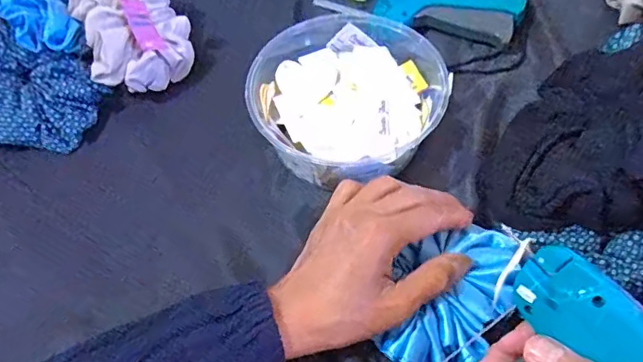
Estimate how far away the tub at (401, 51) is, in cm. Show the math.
Edge pixels: (243, 92), (452, 92)
Physical span: about 16.2 cm
Span in the image = 452 - 243 = 209 px
Focal length: about 530 px
Depth = focal length * physical span / span in the image = 530 * 16.2 / 209 = 41.1 cm
